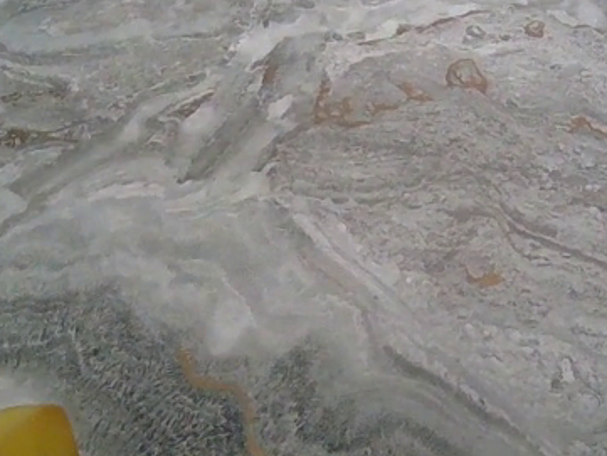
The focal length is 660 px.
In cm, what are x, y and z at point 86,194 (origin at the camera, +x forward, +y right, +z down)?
(20.2, -6.3, -1.0)

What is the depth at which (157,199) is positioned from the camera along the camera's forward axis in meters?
0.197

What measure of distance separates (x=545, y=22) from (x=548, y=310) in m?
0.112

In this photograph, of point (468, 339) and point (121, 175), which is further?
point (121, 175)

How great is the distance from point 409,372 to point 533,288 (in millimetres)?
39

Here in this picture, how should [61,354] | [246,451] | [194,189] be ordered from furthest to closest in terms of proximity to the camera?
[194,189], [61,354], [246,451]

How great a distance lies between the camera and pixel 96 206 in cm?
19.9

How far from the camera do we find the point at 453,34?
0.221 meters

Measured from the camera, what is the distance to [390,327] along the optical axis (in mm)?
164

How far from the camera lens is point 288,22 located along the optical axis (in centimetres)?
23.5

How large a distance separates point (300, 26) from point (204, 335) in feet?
0.389

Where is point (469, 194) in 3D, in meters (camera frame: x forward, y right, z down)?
(0.183, 0.047, -0.010)

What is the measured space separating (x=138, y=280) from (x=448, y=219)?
0.277 feet

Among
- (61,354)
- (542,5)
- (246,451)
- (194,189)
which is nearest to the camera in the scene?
(246,451)

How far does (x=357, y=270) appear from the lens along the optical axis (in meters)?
0.175

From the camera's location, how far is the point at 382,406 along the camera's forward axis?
0.504 feet

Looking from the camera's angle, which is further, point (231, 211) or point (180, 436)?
point (231, 211)

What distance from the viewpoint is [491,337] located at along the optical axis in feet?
0.521

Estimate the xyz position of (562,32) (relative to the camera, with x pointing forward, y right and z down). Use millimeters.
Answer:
(215, 89, -67)

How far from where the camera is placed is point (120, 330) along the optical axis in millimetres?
175

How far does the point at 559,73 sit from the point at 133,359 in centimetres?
15.3

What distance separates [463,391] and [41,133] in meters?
0.152

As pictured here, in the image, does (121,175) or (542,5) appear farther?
(542,5)
